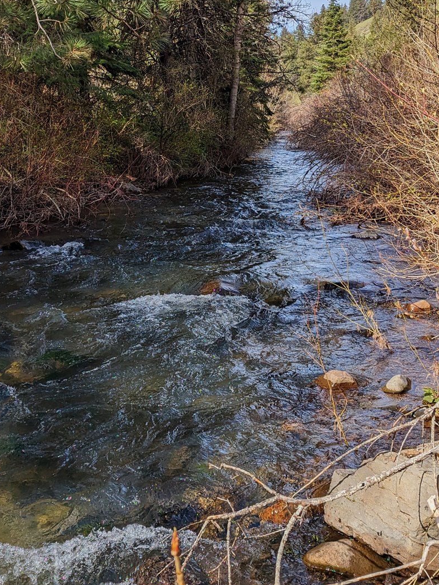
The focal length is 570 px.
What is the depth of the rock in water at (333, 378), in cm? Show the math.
Edge pixels: (314, 381), (357, 381)
True size ~ 36.2 cm
Apparent size = 357 - 314 = 43 px
Depth = focal length * true size / apparent size = 570 * 36.2 / 43 = 479.9 cm
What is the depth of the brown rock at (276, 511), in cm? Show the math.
Edge pixels: (259, 512), (293, 512)
True size ~ 20.4 cm
Apparent size = 293 - 259 = 34 px
Depth = focal length * true size / apparent size = 570 * 20.4 / 34 = 342.0 cm
